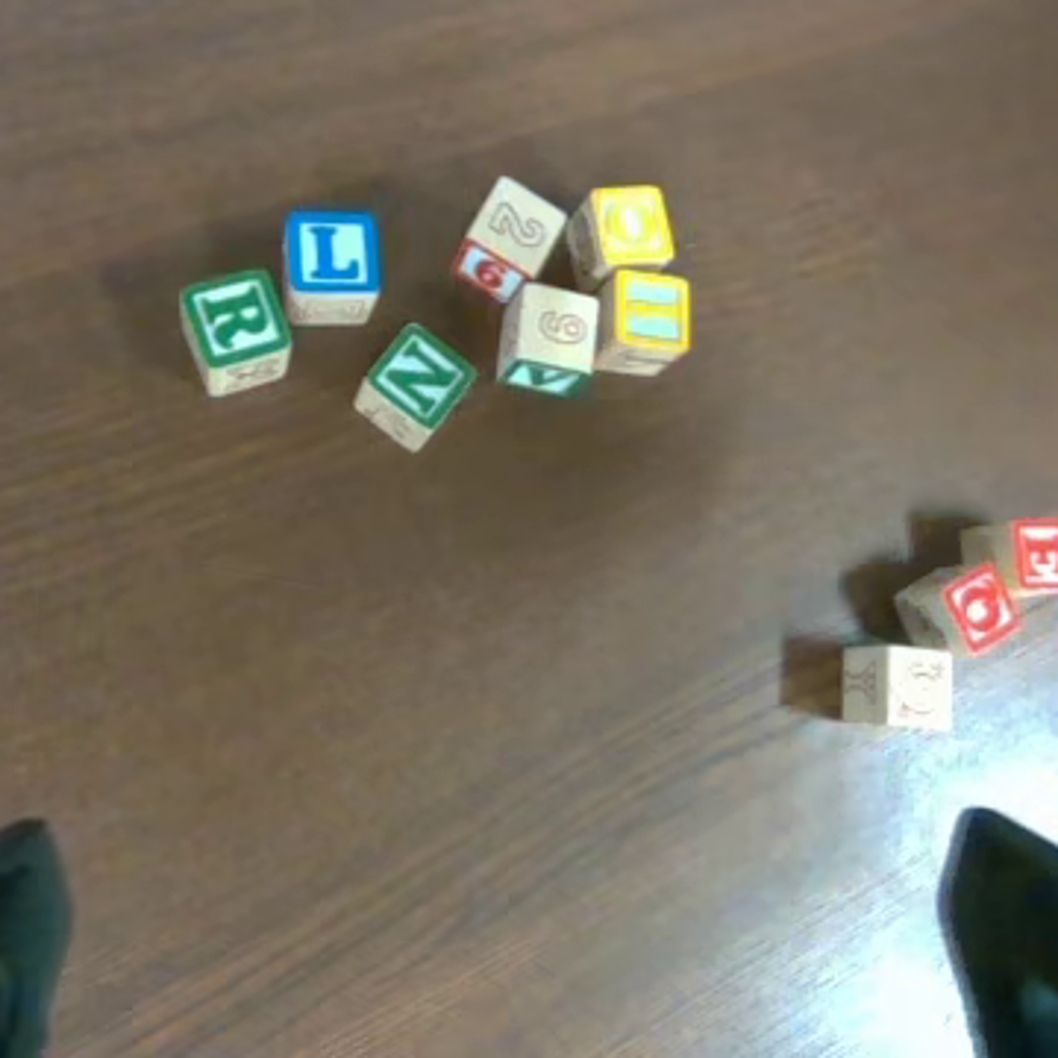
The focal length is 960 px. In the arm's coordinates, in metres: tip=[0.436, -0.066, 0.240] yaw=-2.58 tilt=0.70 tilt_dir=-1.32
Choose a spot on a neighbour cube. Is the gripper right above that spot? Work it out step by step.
Neighbour cube: pixel (545, 362)
Where the gripper would land: (323, 764)
Offset right in the picture ≈ 0.070 m
Offset up in the picture ≈ 0.144 m
Picture right, in the arm's axes = (cos(yaw), sin(yaw)) = (cos(-2.58), sin(-2.58)) = (-0.846, -0.533)
Picture up, in the arm's axes = (-sin(yaw), cos(yaw)) = (0.533, -0.846)
Move = offset right × picture right + offset up × picture up = 0.070 × (-0.846, -0.533) + 0.144 × (0.533, -0.846) = (0.018, -0.159) m
New position = tip + move = (0.436, -0.066) + (0.018, -0.159) = (0.454, -0.225) m
Length of the move = √(0.018² + (-0.159)²) = 0.160 m
Lined up (within 0.02 m)? 0.160 ≥ 0.02, so no
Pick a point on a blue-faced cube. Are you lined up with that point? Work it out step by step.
Blue-faced cube: pixel (336, 263)
Where the gripper would land: (323, 764)
Offset right in the picture ≈ -0.007 m
Offset up in the picture ≈ 0.171 m
Picture right, in the arm's axes = (cos(yaw), sin(yaw)) = (cos(-2.58), sin(-2.58)) = (-0.846, -0.533)
Picture up, in the arm's axes = (-sin(yaw), cos(yaw)) = (0.533, -0.846)
Move = offset right × picture right + offset up × picture up = -0.007 × (-0.846, -0.533) + 0.171 × (0.533, -0.846) = (0.097, -0.141) m
New position = tip + move = (0.436, -0.066) + (0.097, -0.141) = (0.533, -0.207) m
Length of the move = √(0.097² + (-0.141)²) = 0.171 m
Lined up (within 0.02 m)? 0.171 ≥ 0.02, so no
